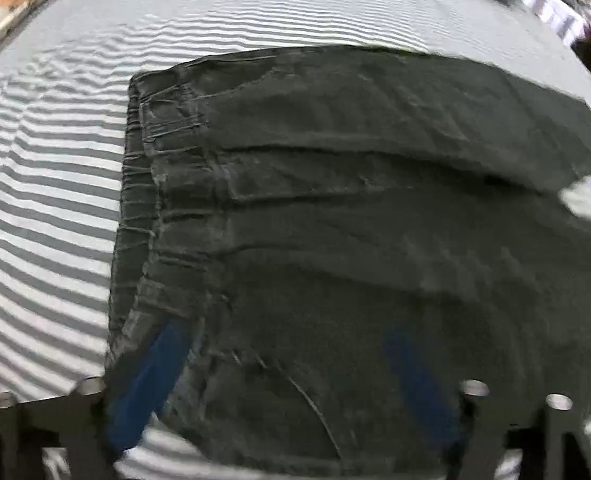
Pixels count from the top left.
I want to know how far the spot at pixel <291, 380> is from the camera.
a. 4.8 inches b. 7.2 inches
b
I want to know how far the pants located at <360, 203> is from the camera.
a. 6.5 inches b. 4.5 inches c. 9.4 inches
c
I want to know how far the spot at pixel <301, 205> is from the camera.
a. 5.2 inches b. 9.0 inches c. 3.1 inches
b
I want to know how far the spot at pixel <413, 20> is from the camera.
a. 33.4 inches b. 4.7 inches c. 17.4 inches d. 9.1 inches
c
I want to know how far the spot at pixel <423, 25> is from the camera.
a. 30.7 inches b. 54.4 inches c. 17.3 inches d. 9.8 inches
c
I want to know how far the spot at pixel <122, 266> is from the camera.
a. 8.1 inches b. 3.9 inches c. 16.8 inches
a
